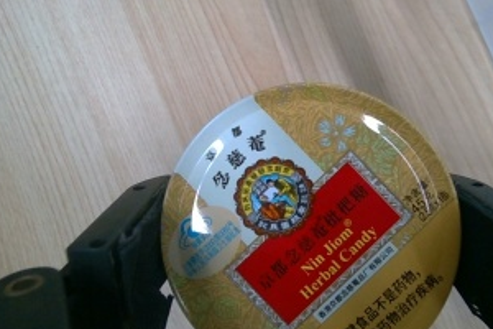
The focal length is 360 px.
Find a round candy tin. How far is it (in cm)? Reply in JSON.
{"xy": [311, 232], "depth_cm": 7.9}
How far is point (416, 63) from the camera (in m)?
0.134
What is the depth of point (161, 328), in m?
0.083
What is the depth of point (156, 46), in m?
0.133
